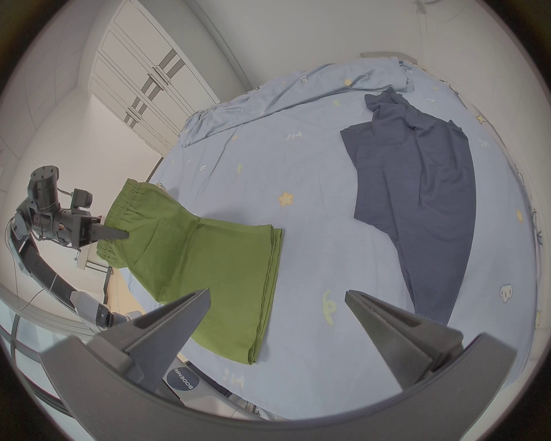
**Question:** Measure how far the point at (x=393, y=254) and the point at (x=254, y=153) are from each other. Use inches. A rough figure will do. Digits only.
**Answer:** 18

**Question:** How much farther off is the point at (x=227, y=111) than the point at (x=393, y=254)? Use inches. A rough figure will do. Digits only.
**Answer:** 20

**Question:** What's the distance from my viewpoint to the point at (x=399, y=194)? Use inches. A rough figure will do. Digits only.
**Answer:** 8

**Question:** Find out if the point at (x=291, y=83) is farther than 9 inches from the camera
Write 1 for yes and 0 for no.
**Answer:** 1

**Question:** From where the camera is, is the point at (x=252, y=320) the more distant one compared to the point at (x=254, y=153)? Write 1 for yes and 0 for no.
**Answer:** 0

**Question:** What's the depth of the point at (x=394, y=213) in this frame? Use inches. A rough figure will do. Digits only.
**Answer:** 8

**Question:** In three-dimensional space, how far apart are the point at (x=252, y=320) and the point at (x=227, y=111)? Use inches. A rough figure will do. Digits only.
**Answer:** 37

